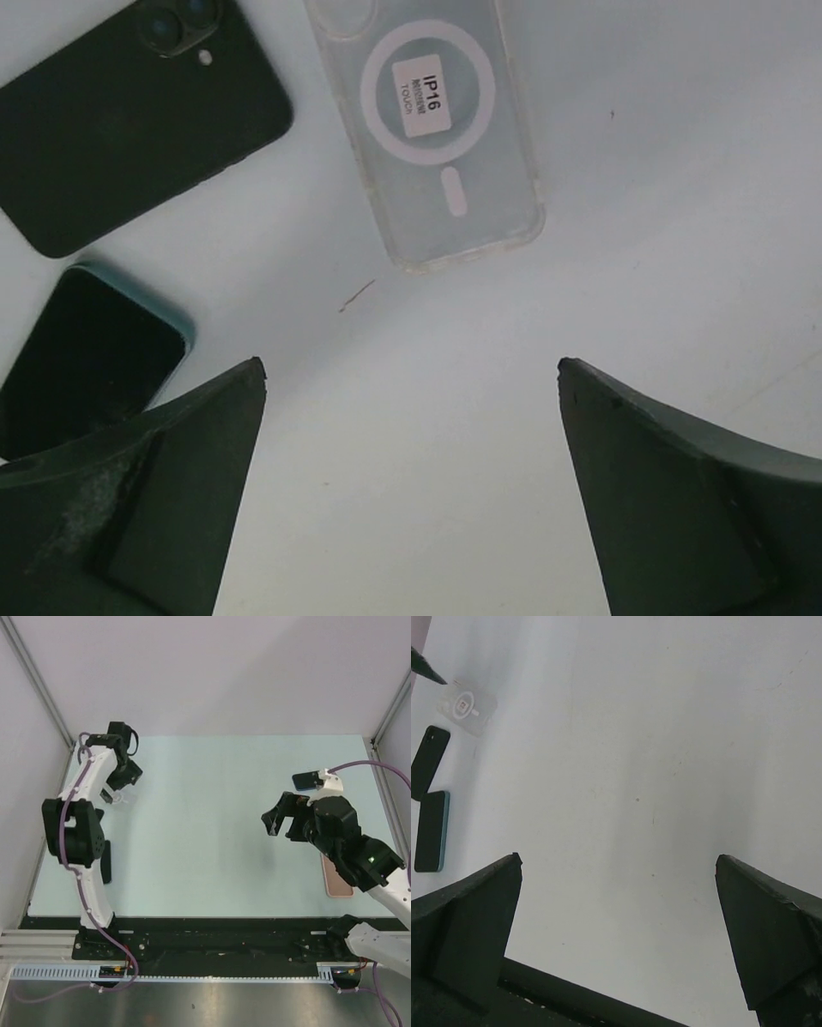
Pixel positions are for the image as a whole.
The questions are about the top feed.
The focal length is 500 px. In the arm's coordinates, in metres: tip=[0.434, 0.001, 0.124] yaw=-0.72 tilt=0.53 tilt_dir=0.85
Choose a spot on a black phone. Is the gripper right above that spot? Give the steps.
Black phone: at (142, 122)
Where the gripper would land: (412, 273)
Error right in the image: about -0.119 m
Error up in the image: about 0.073 m
Image right, in the arm's axes = (cos(yaw), sin(yaw)) = (cos(-0.72), sin(-0.72)) = (0.752, -0.659)
Image up, in the arm's axes = (-sin(yaw), cos(yaw)) = (0.659, 0.752)
Move = error right * image right + error up * image up = -0.119 * (0.752, -0.659) + 0.073 * (0.659, 0.752) = (-0.041, 0.133) m
New position = tip + move = (0.434, 0.001) + (-0.041, 0.133) = (0.393, 0.134) m
Length of the move = sqrt((-0.041)^2 + 0.133^2) = 0.139 m
Lined up (within 0.02 m)? 0.139 >= 0.02, so no
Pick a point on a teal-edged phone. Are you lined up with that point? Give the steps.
Teal-edged phone: at (97, 365)
Where the gripper would land: (412, 273)
Error right in the image: about -0.170 m
Error up in the image: about -0.048 m
Image right, in the arm's axes = (cos(yaw), sin(yaw)) = (cos(-0.72), sin(-0.72)) = (0.752, -0.659)
Image up, in the arm's axes = (-sin(yaw), cos(yaw)) = (0.659, 0.752)
Move = error right * image right + error up * image up = -0.170 * (0.752, -0.659) + (-0.048) * (0.659, 0.752) = (-0.159, 0.076) m
New position = tip + move = (0.434, 0.001) + (-0.159, 0.076) = (0.275, 0.077) m
Length of the move = sqrt((-0.159)^2 + 0.076^2) = 0.176 m
Lined up (within 0.02 m)? 0.176 >= 0.02, so no
